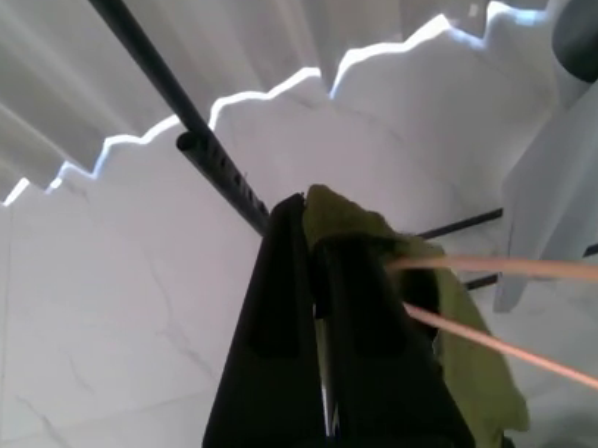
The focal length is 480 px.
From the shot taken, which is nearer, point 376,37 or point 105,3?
point 105,3

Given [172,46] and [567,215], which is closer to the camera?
[567,215]

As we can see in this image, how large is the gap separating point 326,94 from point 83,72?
0.667 metres

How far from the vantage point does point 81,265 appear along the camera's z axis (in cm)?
136.8

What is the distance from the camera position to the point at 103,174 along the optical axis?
1474 mm

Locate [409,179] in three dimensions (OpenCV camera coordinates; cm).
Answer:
(27.6, -11.2, 123.0)

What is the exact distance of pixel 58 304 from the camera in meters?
1.337

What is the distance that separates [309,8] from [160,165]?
626 mm

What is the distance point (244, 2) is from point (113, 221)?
72.5 cm

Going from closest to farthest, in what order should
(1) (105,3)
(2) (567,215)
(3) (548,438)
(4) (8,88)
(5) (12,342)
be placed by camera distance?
(1) (105,3) → (2) (567,215) → (3) (548,438) → (4) (8,88) → (5) (12,342)

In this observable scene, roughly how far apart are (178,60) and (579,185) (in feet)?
3.423

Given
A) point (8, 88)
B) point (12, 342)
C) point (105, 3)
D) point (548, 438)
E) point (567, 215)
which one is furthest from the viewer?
point (12, 342)

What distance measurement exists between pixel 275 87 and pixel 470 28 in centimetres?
55.7

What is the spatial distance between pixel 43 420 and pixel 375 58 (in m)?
1.359

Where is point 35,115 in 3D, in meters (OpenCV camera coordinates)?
(-0.722, -0.299, 1.254)

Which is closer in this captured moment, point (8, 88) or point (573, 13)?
point (573, 13)

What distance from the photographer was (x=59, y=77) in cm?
119.6

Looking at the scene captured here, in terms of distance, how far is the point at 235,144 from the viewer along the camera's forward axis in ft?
4.587

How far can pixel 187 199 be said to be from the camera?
136.6cm

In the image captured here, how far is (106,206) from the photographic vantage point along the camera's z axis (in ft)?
4.676

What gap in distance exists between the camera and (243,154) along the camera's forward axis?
54.31 inches

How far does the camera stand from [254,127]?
140.5 cm

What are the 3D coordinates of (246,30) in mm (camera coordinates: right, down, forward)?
(-137, -498, 1211)
